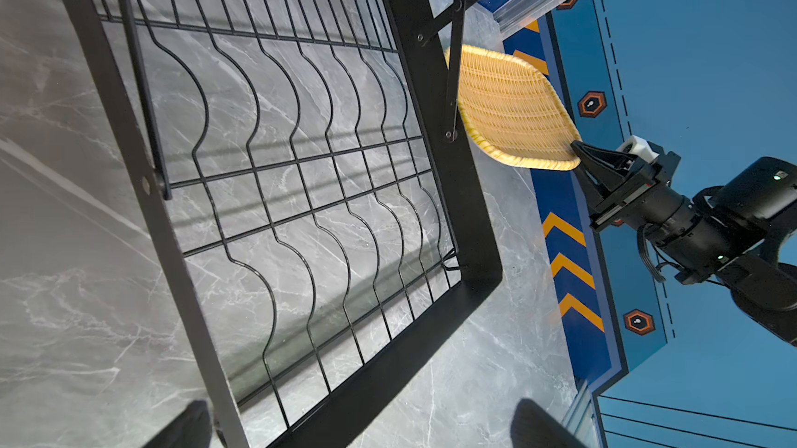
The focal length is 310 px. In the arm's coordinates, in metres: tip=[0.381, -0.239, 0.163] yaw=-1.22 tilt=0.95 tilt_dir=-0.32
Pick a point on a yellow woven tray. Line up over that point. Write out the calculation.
Yellow woven tray: at (518, 123)
Where the gripper would land: (218, 365)
Offset right in the image ≈ 0.349 m
Offset up in the image ≈ 0.274 m
Image right, in the arm's axes = (cos(yaw), sin(yaw)) = (cos(-1.22), sin(-1.22)) = (0.344, -0.939)
Image up, in the arm's axes = (-sin(yaw), cos(yaw)) = (0.939, 0.344)
Move = offset right × image right + offset up × image up = 0.349 × (0.344, -0.939) + 0.274 × (0.939, 0.344) = (0.377, -0.233) m
New position = tip + move = (0.381, -0.239) + (0.377, -0.233) = (0.758, -0.472) m
Distance to move = √(0.377² + (-0.233)²) = 0.443 m
Lined up already (within 0.02 m)? 0.443 ≥ 0.02, so no
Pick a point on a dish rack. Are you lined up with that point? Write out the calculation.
Dish rack: at (302, 173)
Where the gripper would land: (218, 365)
Offset right in the image ≈ 0.049 m
Offset up in the image ≈ 0.136 m
Image right, in the arm's axes = (cos(yaw), sin(yaw)) = (cos(-1.22), sin(-1.22)) = (0.344, -0.939)
Image up, in the arm's axes = (-sin(yaw), cos(yaw)) = (0.939, 0.344)
Move = offset right × image right + offset up × image up = 0.049 × (0.344, -0.939) + 0.136 × (0.939, 0.344) = (0.145, 0.001) m
New position = tip + move = (0.381, -0.239) + (0.145, 0.001) = (0.526, -0.238) m
Distance to move = √(0.145² + 0.001²) = 0.145 m
Lined up (within 0.02 m)? 0.145 ≥ 0.02, so no
